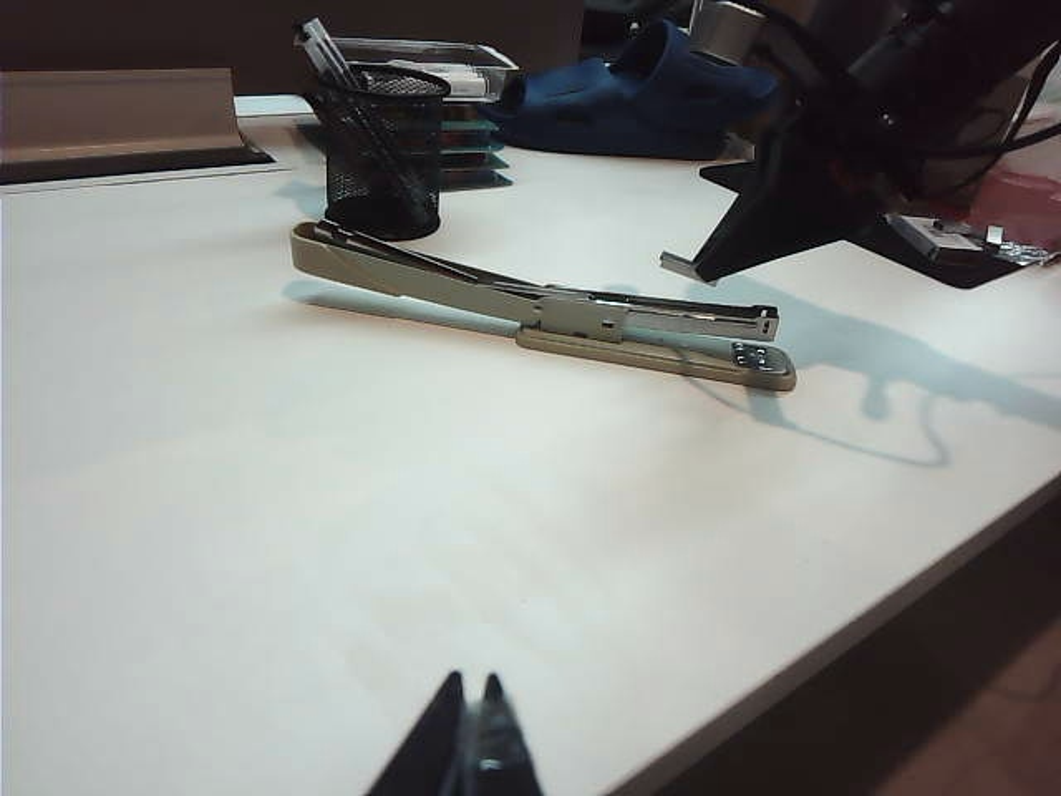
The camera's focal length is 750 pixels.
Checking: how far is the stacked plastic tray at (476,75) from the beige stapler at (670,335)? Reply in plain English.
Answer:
From the stacked plastic tray at (476,75) to the beige stapler at (670,335) it is 36.4 centimetres.
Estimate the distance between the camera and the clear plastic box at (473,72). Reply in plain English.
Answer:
The range from the camera to the clear plastic box at (473,72) is 67.1 centimetres.
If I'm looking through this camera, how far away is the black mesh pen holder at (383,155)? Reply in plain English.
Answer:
From where the picture was taken, the black mesh pen holder at (383,155) is about 51.1 centimetres away.
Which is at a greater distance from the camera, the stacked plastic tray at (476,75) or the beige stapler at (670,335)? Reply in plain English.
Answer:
From the camera's viewpoint, the farther of the stacked plastic tray at (476,75) and the beige stapler at (670,335) is the stacked plastic tray.
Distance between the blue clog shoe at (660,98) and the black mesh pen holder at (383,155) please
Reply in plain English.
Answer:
distance from the blue clog shoe at (660,98) to the black mesh pen holder at (383,155) is roughly 35.0 centimetres
